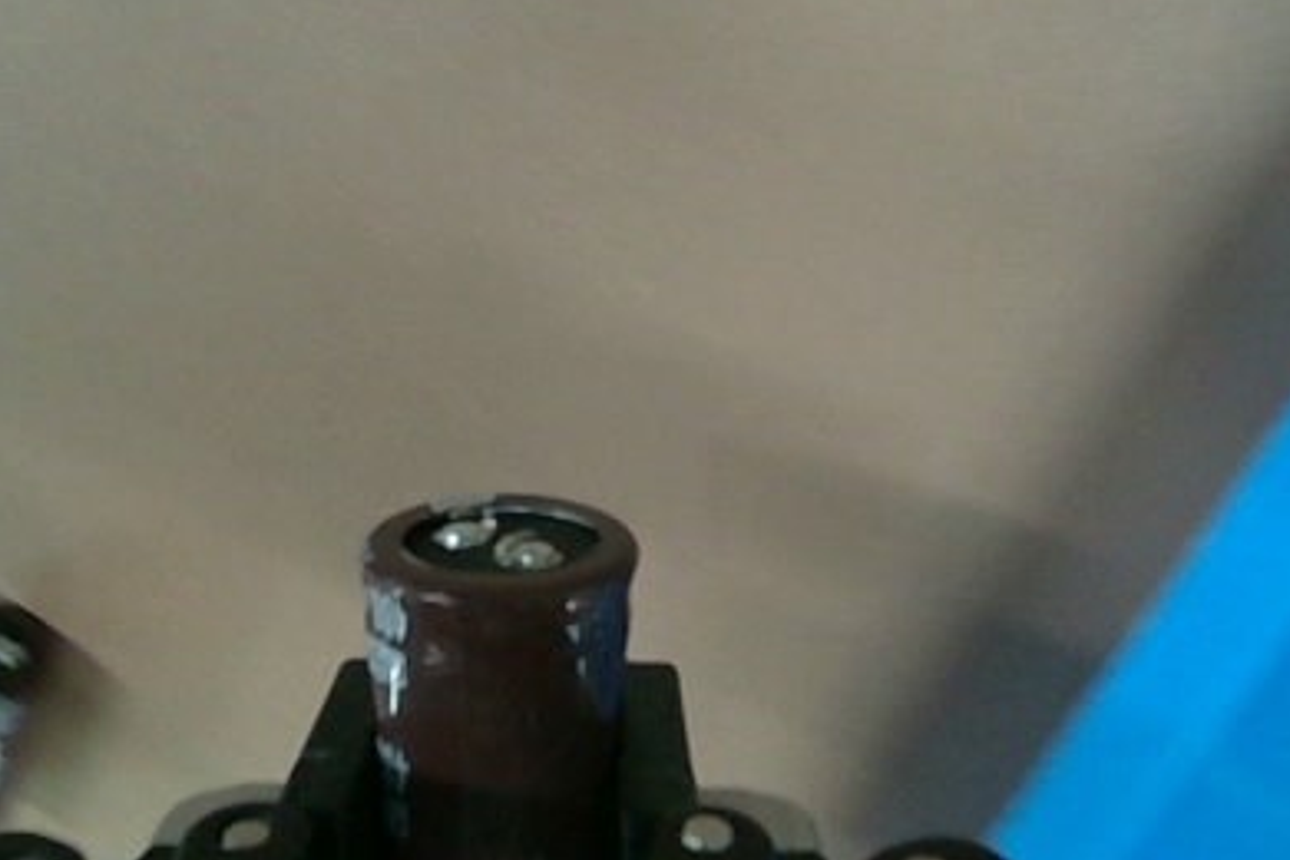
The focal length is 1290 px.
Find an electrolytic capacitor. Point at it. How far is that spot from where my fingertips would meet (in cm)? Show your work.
Where the fingertips would meet: pixel (505, 780), depth ~ 16.4 cm
Electrolytic capacitor: pixel (494, 722), depth ~ 12.5 cm
Forward = object depth - fingertip depth = 12.5 - 16.4 = -3.9 cm
Right of the fingertips ~ 0.1 cm
Down from the fingertips ~ -2.1 cm
Total distance = sqrt(forward**2 + right**2 + down**2) = sqrt((-3.9)**2 + 0.1**2 + (-2.1)**2) = 4.4 cm
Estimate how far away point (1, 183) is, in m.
0.245
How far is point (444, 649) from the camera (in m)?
0.124
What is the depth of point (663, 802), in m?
0.127
